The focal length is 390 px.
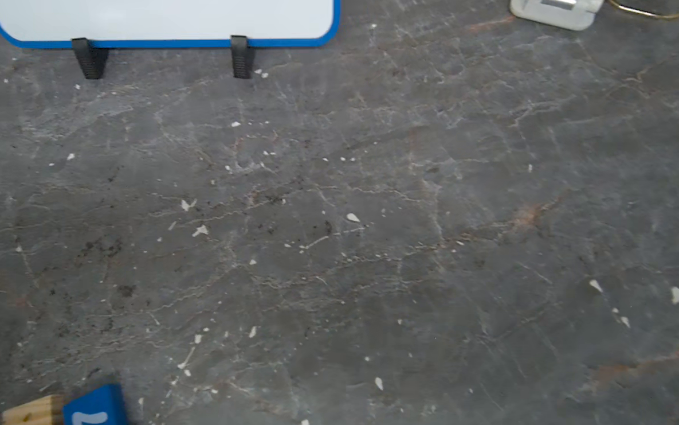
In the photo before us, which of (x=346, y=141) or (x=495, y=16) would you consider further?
(x=495, y=16)

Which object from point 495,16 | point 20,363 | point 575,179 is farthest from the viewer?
point 495,16

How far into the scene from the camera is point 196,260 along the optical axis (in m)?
0.265

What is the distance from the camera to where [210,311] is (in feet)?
0.824

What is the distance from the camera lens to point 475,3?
365 millimetres

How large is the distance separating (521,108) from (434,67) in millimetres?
76

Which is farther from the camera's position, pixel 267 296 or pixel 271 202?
pixel 271 202

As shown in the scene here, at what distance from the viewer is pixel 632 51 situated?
1.123 ft

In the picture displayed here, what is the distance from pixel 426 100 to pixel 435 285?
0.144 metres

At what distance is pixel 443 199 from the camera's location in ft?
0.942

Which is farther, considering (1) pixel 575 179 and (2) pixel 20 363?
(1) pixel 575 179

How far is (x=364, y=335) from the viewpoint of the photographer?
247 mm

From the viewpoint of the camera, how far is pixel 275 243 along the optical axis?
27.2 cm

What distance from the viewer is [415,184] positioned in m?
0.292

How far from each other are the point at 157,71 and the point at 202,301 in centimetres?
20.2

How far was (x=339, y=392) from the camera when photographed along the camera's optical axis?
233mm

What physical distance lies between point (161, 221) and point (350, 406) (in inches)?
7.10

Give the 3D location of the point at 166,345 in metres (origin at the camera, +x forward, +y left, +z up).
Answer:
(0.242, 0.115, -0.082)

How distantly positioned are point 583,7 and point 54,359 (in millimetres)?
464

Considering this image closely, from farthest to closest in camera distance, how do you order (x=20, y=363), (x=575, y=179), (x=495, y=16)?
(x=495, y=16)
(x=575, y=179)
(x=20, y=363)

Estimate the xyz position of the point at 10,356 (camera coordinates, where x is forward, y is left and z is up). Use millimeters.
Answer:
(237, 222, -90)

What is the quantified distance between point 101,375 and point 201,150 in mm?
166

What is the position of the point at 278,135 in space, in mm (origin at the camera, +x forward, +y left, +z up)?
(308, 51, 57)
